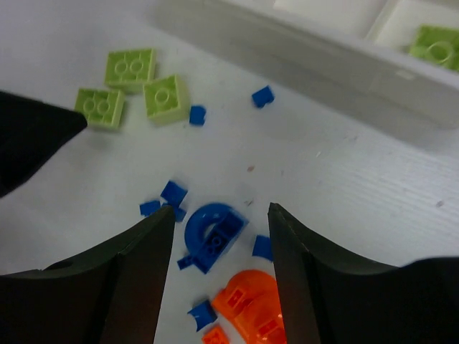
(1) Please indicate whether the gripper jaws are to the right or left of the lime-green brick at column 168, row 103 in the image.
(A) right
(B) left
Solution: A
(2) Which way along the left-right axis of the frame is the small blue brick at column 263, row 97 from the hand?
(A) right
(B) left
Solution: A
